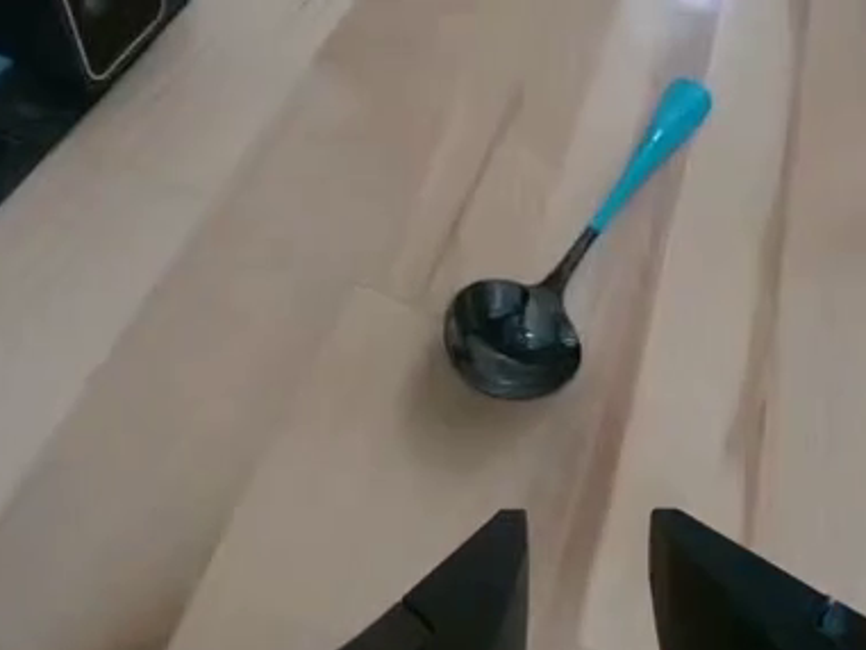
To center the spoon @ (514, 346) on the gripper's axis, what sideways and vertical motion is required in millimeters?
left by 11 mm and up by 2 mm
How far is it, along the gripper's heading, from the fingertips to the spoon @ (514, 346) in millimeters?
around 96 mm
